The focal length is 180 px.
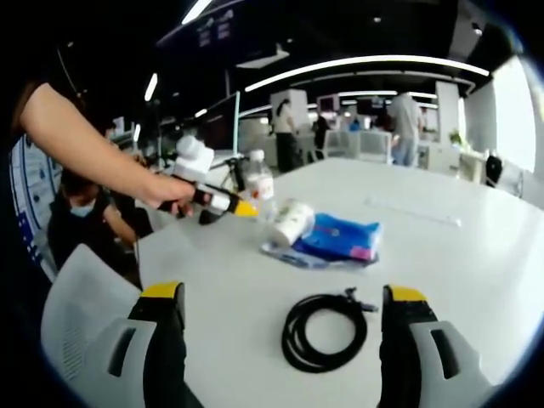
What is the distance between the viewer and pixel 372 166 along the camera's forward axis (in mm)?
872

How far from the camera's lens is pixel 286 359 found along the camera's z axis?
0.15 meters

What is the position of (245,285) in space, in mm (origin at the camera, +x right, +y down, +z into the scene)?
(-58, 129, 272)

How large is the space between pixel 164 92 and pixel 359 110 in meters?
4.62

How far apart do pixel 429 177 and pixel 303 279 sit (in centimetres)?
82.2

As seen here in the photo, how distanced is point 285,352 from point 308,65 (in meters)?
4.76

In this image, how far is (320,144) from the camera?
9.224 ft

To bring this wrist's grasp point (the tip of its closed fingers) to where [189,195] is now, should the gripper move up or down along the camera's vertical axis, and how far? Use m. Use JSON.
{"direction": "up", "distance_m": 0.074}

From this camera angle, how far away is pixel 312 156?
306.2 cm

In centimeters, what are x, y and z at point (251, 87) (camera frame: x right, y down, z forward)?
(-89.6, -363.9, 460.8)

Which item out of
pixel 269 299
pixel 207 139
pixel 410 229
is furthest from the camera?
pixel 207 139

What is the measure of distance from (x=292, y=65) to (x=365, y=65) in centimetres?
201.9

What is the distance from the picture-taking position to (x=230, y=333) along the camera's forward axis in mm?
189

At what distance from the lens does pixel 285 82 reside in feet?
15.41

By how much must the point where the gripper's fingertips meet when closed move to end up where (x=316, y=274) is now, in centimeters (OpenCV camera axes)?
(4.8, 5.6, 15.2)

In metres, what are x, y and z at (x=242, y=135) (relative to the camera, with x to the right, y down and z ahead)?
(-1.095, -2.065, 4.873)

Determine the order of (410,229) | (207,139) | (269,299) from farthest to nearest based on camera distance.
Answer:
(207,139) → (410,229) → (269,299)

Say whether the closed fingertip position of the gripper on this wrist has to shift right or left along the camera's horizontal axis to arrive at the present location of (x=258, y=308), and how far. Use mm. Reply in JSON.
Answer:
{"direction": "left", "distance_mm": 42}

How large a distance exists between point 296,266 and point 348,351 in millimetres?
176

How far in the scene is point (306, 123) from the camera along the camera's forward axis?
4.99 m

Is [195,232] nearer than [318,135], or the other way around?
[195,232]

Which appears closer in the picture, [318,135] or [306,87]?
[318,135]

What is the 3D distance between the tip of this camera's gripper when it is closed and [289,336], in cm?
11.1

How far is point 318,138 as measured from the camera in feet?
9.28

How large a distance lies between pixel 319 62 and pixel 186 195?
4.50m

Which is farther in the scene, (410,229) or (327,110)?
(327,110)

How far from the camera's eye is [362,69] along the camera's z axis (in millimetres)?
3504
